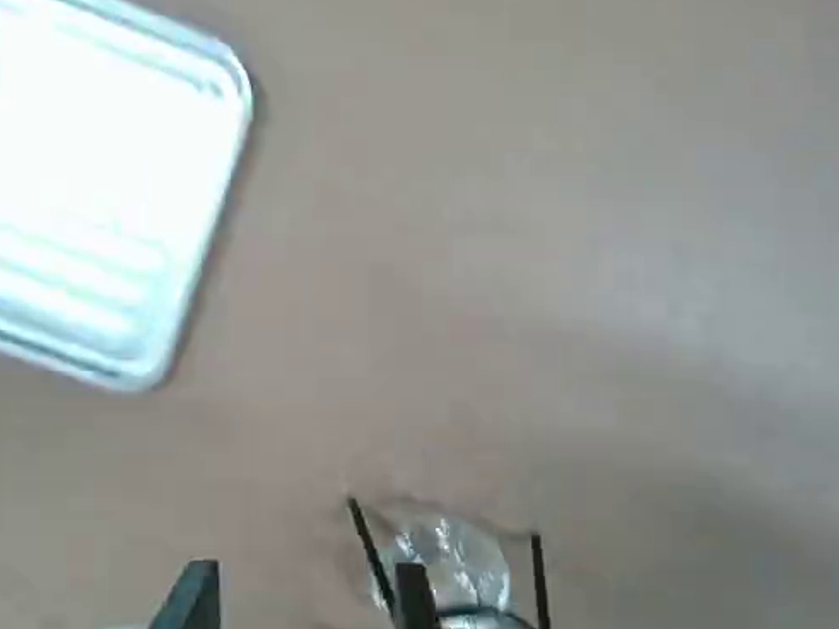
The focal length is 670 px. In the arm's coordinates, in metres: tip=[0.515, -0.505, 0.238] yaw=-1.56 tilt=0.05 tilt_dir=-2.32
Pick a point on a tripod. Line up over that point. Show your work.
Tripod: at (482, 611)
Where the gripper would land: (322, 401)
Offset right in the picture ~ 0.098 m
Offset up in the picture ~ -0.133 m
Picture right, in the arm's axes = (cos(yaw), sin(yaw)) = (cos(-1.56), sin(-1.56)) = (0.011, -1.000)
Picture up, in the arm's axes = (-sin(yaw), cos(yaw)) = (1.000, 0.011)
Move = offset right * picture right + offset up * picture up = 0.098 * (0.011, -1.000) + (-0.133) * (1.000, 0.011) = (-0.132, -0.099) m
New position = tip + move = (0.515, -0.505) + (-0.132, -0.099) = (0.383, -0.604) m
Distance to move = sqrt((-0.132)**2 + (-0.099)**2) = 0.165 m
Already lined up (within 0.02 m)? 0.165 >= 0.02, so no
